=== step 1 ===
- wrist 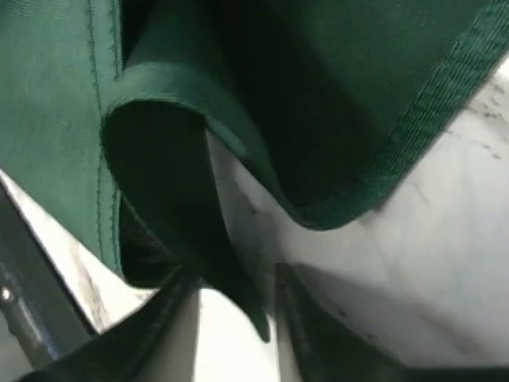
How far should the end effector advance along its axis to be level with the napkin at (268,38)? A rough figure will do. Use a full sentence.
The axial distance from the jaws to the napkin at (268,38) is 3 centimetres.
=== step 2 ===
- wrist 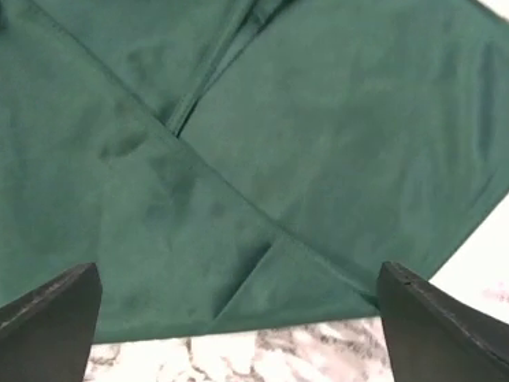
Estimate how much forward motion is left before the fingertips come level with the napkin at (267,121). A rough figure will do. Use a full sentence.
In the pointing direction, the distance still to close between the jaws and the napkin at (267,121) is 15 centimetres.
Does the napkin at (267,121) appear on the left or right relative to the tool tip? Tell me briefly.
The napkin at (267,121) lies to the gripper's right.
